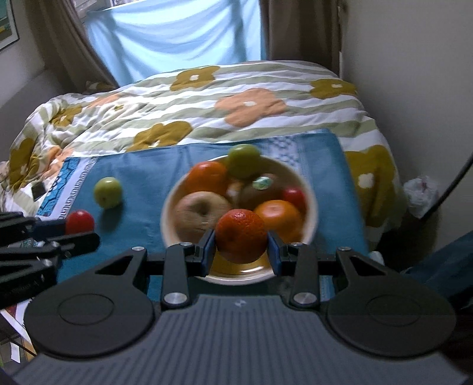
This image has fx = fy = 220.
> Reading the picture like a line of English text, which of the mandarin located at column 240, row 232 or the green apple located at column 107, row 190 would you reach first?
The green apple
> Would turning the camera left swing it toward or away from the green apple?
Toward
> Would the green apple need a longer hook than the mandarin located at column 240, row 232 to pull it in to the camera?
Yes
